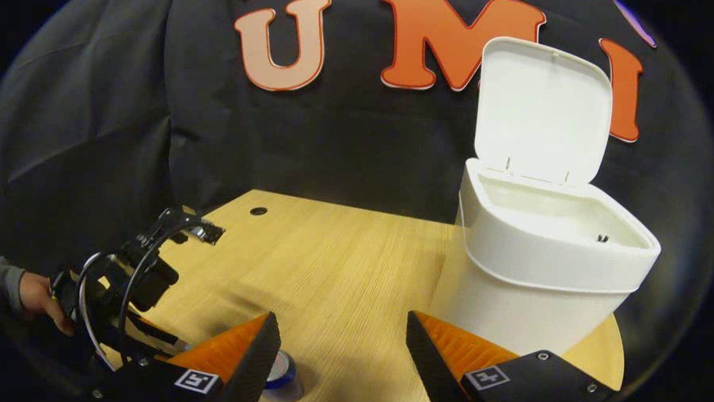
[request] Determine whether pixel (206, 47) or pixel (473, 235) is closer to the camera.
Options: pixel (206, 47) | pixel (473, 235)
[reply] pixel (473, 235)
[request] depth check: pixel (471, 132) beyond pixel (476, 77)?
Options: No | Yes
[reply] Yes
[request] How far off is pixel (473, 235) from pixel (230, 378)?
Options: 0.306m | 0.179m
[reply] 0.179m
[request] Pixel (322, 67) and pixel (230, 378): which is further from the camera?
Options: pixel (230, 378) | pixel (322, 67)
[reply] pixel (322, 67)
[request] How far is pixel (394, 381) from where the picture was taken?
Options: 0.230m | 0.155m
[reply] 0.230m
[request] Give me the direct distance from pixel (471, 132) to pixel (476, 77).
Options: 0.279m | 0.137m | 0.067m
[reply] 0.137m
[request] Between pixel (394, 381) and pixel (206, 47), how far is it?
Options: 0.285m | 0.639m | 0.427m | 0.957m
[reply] 0.957m
